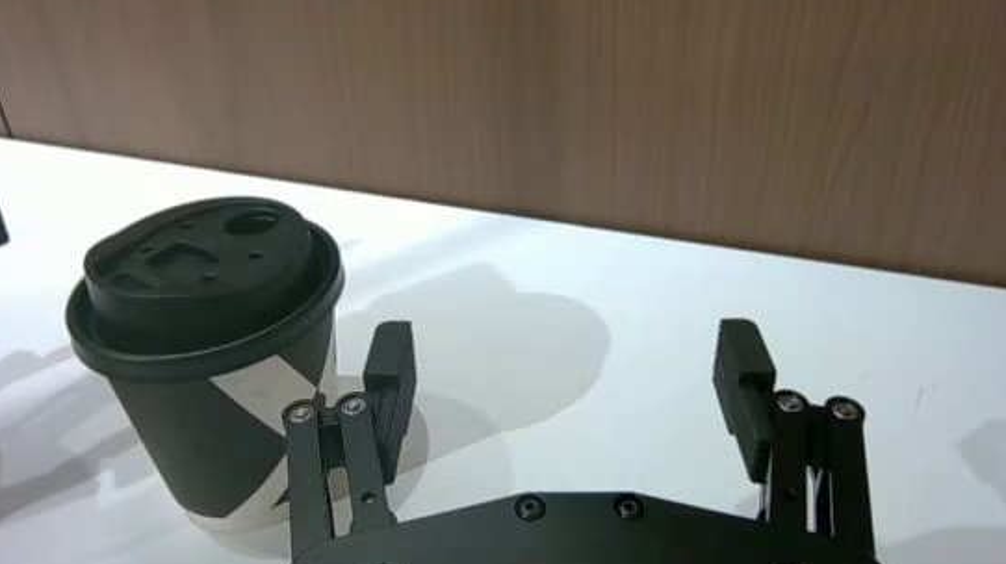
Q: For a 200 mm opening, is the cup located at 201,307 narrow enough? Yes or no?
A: yes
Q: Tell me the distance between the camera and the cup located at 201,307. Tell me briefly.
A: Estimated at 223 mm.
